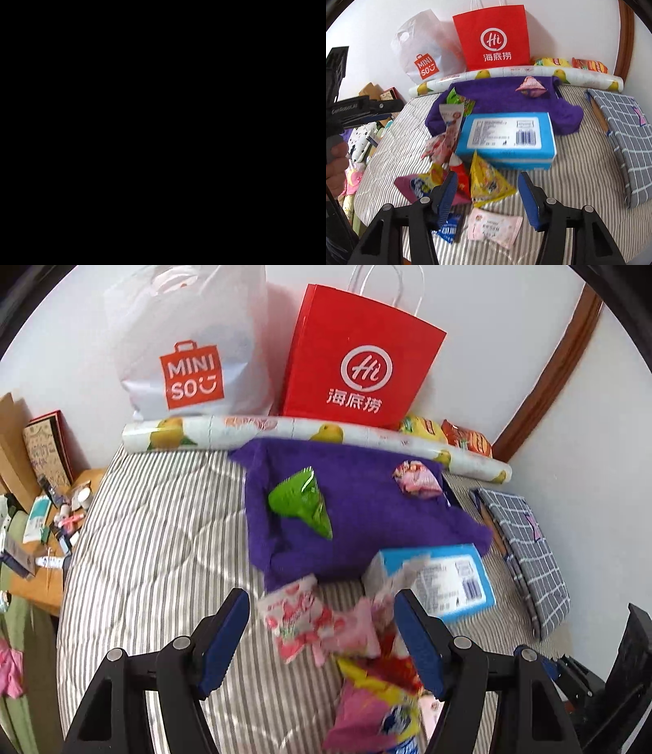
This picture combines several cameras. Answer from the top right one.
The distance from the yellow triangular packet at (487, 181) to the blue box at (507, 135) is 8.4 centimeters.
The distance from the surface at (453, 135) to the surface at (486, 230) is 16.3 centimeters.
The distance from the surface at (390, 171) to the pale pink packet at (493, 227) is 28.6 centimeters.
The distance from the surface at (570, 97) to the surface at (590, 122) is 10.6 centimeters.
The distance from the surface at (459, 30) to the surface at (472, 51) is 9.1 centimeters.
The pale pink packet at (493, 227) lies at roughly 16.4 centimeters from the camera.
